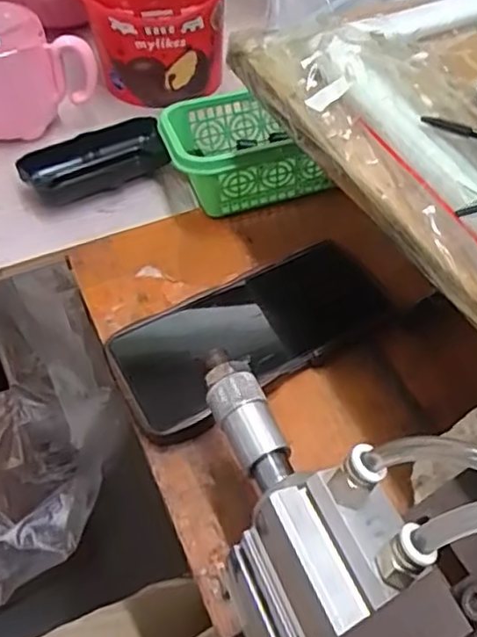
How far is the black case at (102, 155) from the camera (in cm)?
48.4
